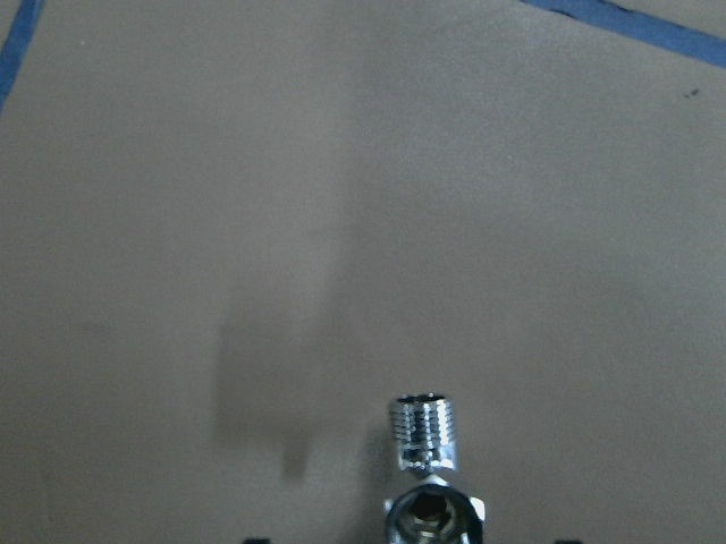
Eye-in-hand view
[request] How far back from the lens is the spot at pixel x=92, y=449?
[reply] 19.5 cm
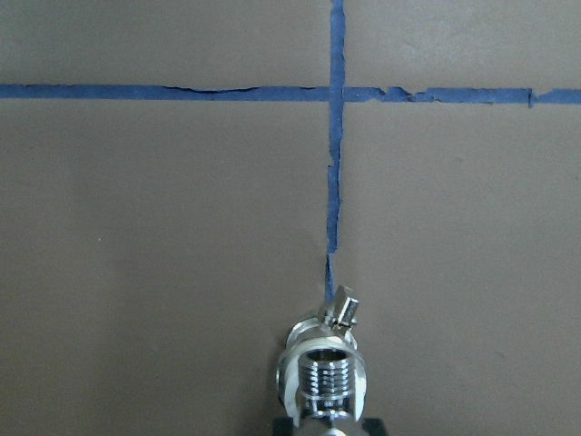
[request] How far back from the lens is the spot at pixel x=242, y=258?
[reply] 27.7 cm
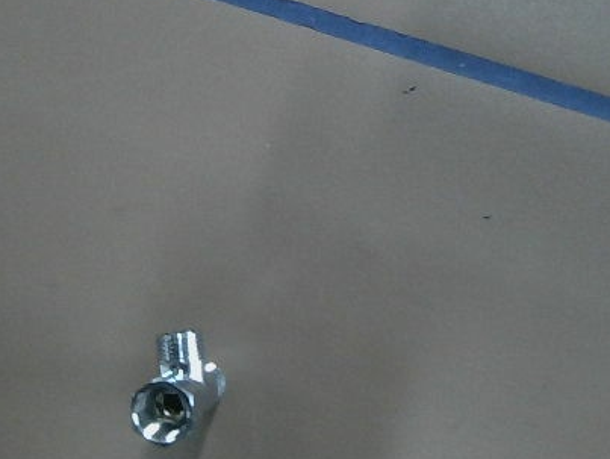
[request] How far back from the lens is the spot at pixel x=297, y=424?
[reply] 30.8 cm
